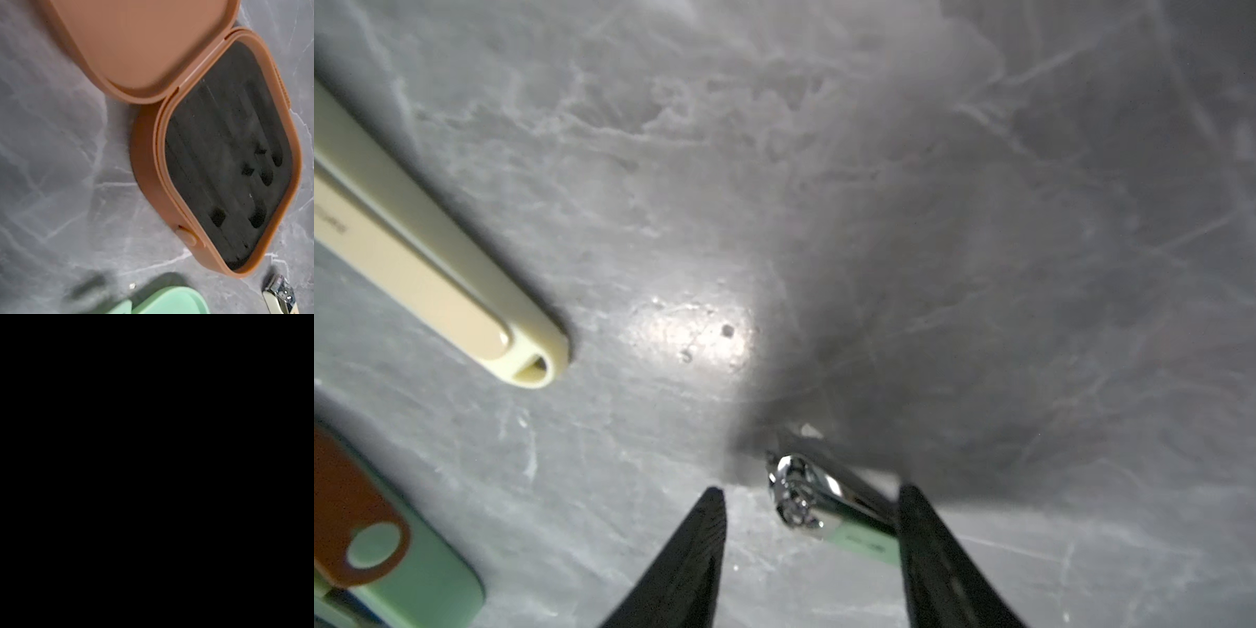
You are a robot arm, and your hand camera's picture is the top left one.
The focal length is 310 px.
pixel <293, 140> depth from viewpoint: 204mm
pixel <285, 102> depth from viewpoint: 193mm
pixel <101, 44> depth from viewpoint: 121mm
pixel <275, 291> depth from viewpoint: 201mm
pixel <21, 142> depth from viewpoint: 121mm
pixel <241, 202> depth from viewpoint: 173mm
